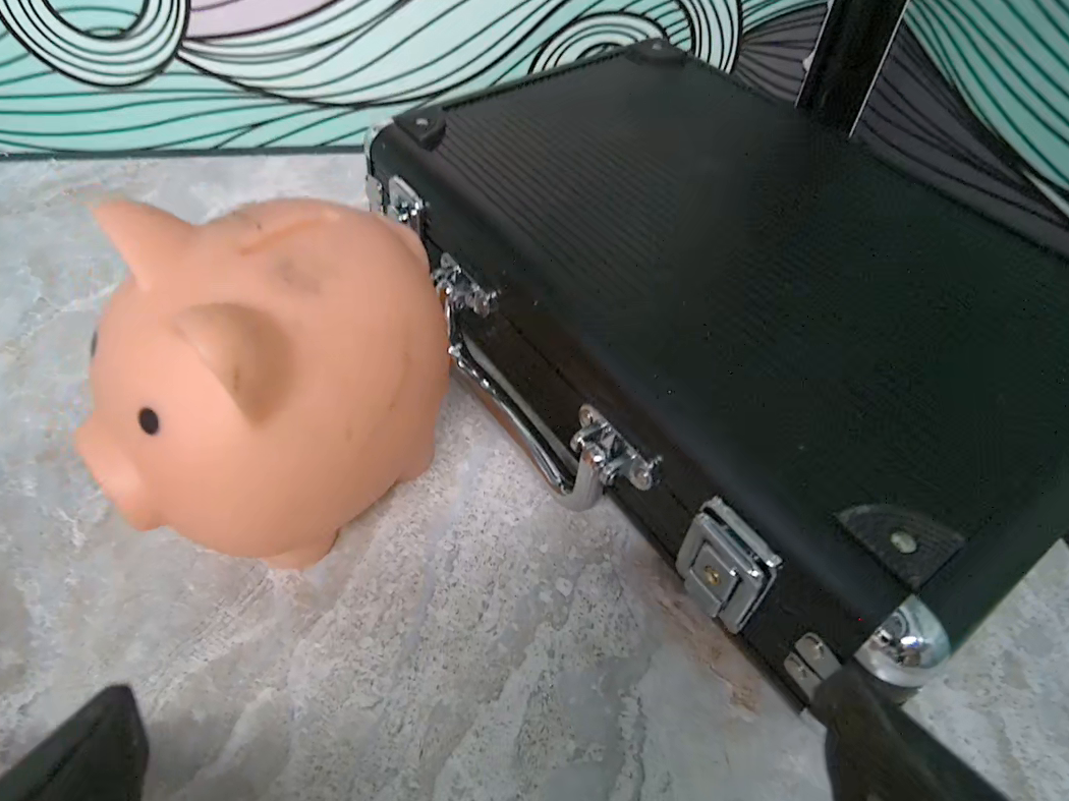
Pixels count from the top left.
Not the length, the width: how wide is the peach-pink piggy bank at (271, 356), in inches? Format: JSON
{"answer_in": 4.3}
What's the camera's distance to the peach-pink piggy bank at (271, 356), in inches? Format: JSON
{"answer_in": 7.5}
